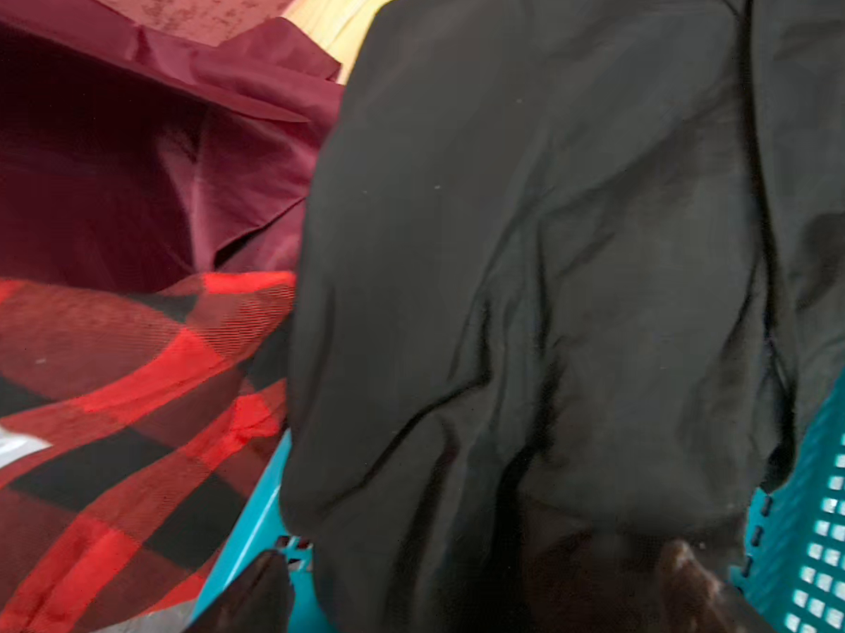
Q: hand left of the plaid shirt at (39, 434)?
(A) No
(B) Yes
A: (A)
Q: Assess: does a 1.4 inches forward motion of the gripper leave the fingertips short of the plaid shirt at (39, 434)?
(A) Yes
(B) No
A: (A)
